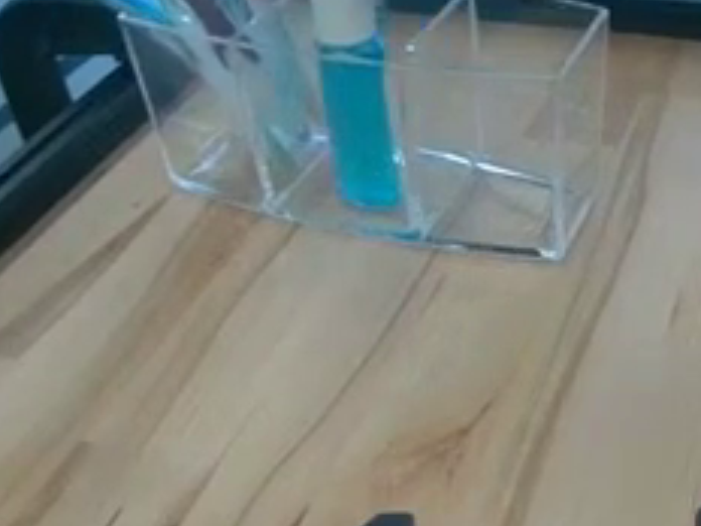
Figure out whether point (1, 176) or point (267, 52) is nearer the camera. -> point (267, 52)
Distance of point (267, 152) from the lens? -> 40.8 cm
What distance separates point (626, 376) from the camera? -> 32.0 cm
Measure point (267, 52) to point (1, 176), straight line. -> 13.9 cm
How far is point (654, 149) from me, looking through this camera? -> 42.2 cm
How far away from the viewer does point (176, 52) sit? -> 39.6 cm
Say how far point (654, 149) is from point (626, 376). -> 14.0 cm
distance camera point (49, 146) -> 46.5 cm
